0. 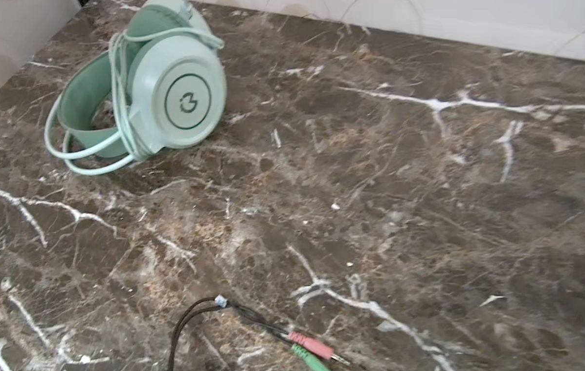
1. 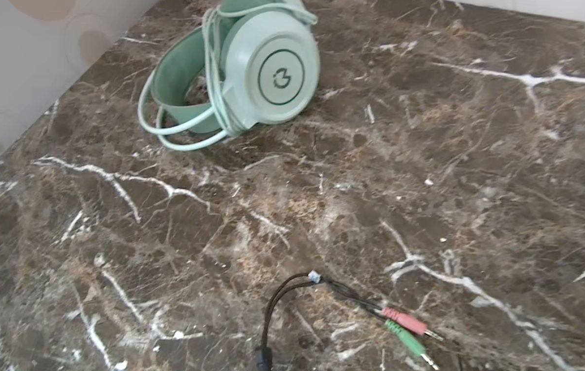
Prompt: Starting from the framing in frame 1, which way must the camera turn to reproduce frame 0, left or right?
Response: right

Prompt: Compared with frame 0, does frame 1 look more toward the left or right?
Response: left

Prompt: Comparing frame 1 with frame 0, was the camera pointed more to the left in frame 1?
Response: yes

